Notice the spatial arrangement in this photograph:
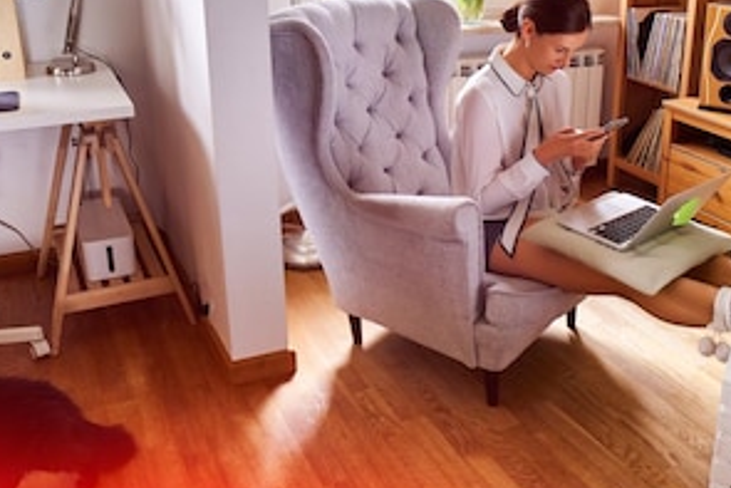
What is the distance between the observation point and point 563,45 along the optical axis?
1973 millimetres

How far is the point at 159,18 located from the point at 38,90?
1.22 feet

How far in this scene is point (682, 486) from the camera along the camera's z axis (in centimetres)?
188

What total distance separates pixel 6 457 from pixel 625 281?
4.65ft

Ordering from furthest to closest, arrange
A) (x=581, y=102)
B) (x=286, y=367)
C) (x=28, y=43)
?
1. (x=581, y=102)
2. (x=28, y=43)
3. (x=286, y=367)

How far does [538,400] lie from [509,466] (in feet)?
0.91

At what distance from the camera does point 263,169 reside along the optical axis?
2.17 meters

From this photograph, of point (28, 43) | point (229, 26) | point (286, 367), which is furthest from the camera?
point (28, 43)

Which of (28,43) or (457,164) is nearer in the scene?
(457,164)

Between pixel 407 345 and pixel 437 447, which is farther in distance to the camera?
pixel 407 345

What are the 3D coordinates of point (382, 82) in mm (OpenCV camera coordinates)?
(47, -421, 2296)

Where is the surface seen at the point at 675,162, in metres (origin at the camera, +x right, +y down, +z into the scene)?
(1.12, -0.29, 3.06)

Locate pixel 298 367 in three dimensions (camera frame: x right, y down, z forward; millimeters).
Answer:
(-168, 322, 2418)

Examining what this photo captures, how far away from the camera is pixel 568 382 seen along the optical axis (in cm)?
228

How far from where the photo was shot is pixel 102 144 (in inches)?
99.6

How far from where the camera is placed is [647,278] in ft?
6.05

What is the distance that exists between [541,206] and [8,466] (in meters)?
1.33

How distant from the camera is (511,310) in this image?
6.74ft

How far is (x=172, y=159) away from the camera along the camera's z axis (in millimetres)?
2719

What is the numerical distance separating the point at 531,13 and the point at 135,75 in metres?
1.51

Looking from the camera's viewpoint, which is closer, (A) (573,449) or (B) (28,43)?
(A) (573,449)

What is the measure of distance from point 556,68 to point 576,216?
0.35 meters

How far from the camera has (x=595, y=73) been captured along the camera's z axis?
3580mm
